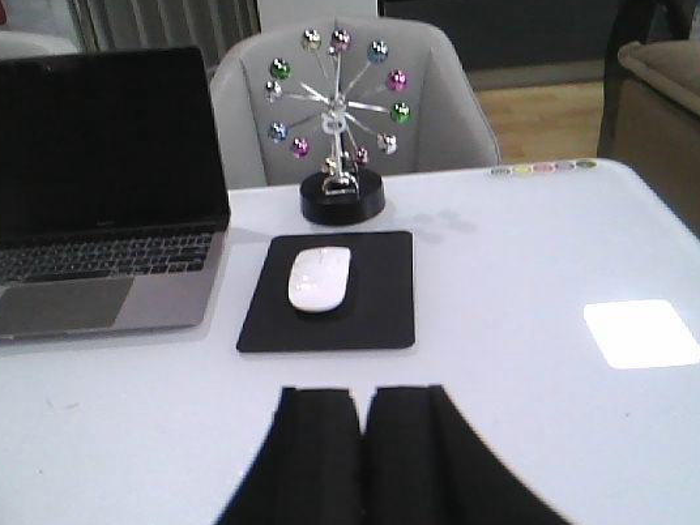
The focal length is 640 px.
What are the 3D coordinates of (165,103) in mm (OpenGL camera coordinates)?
(-209, 179, -731)

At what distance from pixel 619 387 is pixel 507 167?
0.412 metres

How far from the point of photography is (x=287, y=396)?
4.39 inches

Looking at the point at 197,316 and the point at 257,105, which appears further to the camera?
the point at 257,105

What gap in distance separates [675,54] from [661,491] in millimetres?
1299

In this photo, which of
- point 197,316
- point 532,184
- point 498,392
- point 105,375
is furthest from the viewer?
point 532,184

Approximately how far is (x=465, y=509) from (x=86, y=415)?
0.523 metres

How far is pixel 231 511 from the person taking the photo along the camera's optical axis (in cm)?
8.3

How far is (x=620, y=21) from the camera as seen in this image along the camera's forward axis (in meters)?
1.997

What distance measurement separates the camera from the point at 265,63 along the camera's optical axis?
997 mm

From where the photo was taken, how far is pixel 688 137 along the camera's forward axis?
1.331 metres

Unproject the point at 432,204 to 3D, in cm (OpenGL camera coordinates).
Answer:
(10.3, 7.2, -79.4)

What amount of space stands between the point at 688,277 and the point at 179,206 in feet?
1.853

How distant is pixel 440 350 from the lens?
0.569m

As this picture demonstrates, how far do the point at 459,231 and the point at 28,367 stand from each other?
0.462m

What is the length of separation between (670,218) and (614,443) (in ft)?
1.147

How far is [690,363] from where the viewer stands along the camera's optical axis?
1.745 ft

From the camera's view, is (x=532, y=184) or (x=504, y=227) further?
(x=532, y=184)

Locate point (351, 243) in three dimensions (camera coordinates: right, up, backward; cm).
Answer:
(0.2, 2.2, -73.0)

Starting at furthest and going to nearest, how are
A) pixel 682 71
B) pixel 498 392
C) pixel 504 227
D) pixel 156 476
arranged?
pixel 682 71 → pixel 504 227 → pixel 498 392 → pixel 156 476

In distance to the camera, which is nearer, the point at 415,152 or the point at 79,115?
the point at 79,115

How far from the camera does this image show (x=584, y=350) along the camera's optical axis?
1.818 ft

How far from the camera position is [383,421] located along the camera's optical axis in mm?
106
